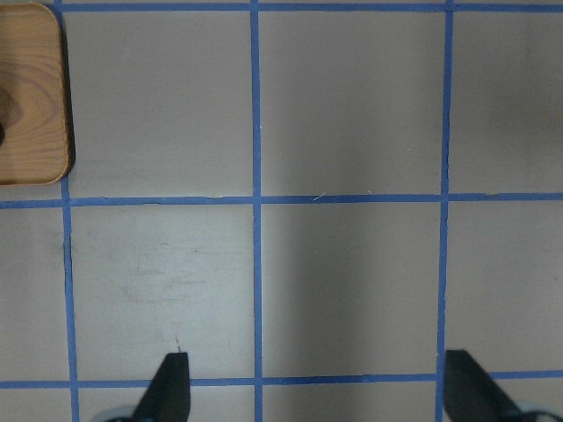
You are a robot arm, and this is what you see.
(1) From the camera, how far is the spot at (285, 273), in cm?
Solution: Around 53.9 cm
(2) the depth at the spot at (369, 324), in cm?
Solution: Around 54.6 cm
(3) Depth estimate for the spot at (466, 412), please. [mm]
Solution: Around 128 mm
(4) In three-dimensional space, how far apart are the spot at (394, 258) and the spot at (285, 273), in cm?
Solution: Around 14.3 cm
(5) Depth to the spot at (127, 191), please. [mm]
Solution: Around 527 mm
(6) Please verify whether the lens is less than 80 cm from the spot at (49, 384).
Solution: Yes
